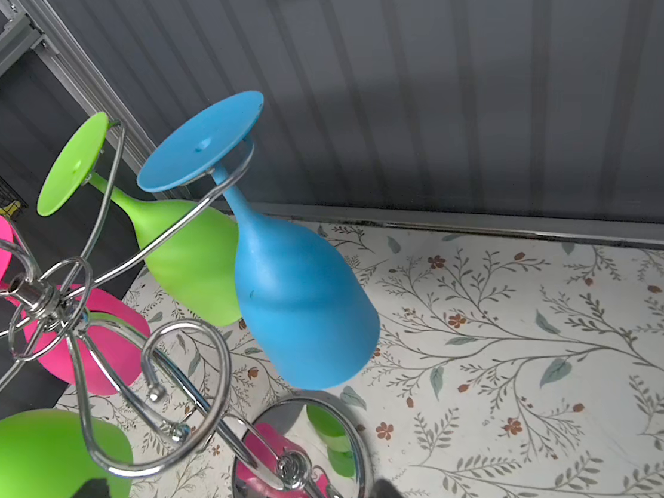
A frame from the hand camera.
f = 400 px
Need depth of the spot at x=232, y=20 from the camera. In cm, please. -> 45.6 cm
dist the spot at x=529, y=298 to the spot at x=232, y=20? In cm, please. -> 42.1 cm
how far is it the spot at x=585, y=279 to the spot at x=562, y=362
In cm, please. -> 8.6 cm
